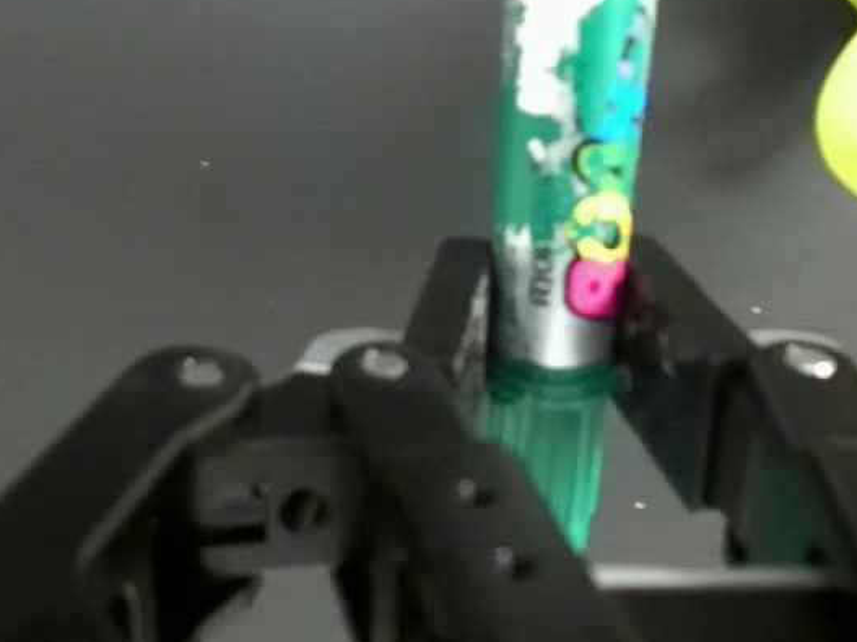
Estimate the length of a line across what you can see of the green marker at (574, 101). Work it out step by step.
Physical size ≈ 1.7 cm
Edges: (502, 96), (644, 106)
Apparent size = sqrt((644 - 502)^2 + (106 - 96)^2) = 142 px
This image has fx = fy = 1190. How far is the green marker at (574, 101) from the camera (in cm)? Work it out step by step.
Distance from the camera = focal length * physical size / apparent size = 1190 * 1.7 / 142 = 14.2 cm
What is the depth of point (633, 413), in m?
0.14
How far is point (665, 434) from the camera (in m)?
0.13
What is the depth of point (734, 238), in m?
0.33
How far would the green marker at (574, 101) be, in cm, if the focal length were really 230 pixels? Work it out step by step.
Distance from the camera = focal length * physical size / apparent size = 230 * 1.7 / 142 = 2.8 cm
